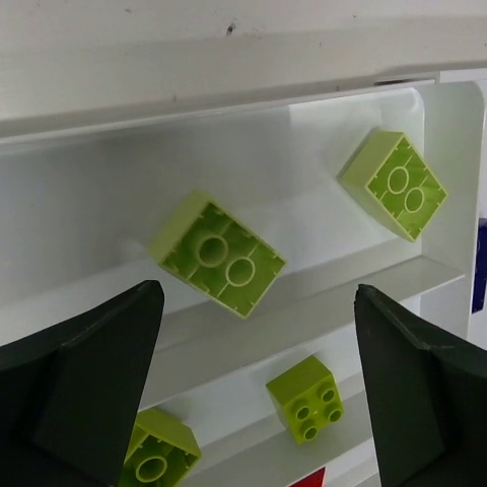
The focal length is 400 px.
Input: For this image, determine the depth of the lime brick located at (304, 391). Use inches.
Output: The lime brick located at (304, 391) lies at roughly 8.0 inches from the camera.
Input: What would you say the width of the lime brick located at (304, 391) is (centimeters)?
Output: For the lime brick located at (304, 391), the width is 3.2 centimeters.
